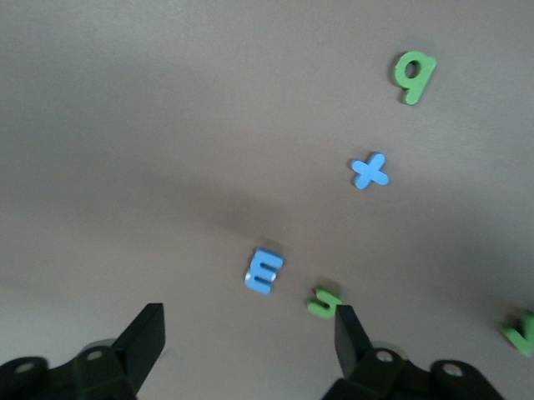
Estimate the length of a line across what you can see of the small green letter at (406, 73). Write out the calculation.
Actual span ≈ 2.5 cm
Edge pixels: (394, 67), (426, 83)
Span in the image = √((426 - 394)² + (83 - 67)²) = 36 px
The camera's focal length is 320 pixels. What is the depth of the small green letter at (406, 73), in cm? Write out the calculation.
Depth = focal length × actual span / span in the image = 320 × 2.5 / 36 = 22.2 cm
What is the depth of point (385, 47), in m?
0.222
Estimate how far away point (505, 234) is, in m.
0.254
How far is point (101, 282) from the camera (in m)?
0.294
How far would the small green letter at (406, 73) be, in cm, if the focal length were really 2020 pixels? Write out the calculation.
Depth = focal length × actual span / span in the image = 2020 × 2.5 / 36 = 140.3 cm
